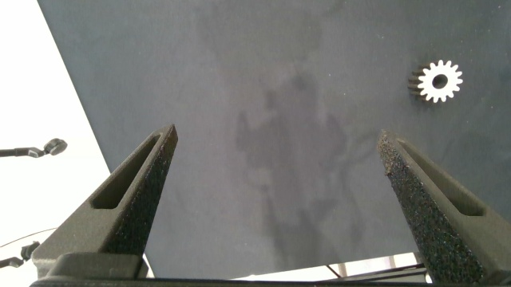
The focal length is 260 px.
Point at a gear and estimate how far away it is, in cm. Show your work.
Position in the image: (433, 80)
Opposite edges: (429, 64), (443, 101)
Size in the image = √((443 − 429)² + (101 − 64)²) = 40 px
Real size ≈ 4.2 cm
Depth = focal length × real size / size in the image = 260 × 4.2 / 40 = 27.3 cm
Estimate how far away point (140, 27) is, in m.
0.32
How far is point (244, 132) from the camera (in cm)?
33.3
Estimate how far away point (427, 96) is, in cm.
27.3
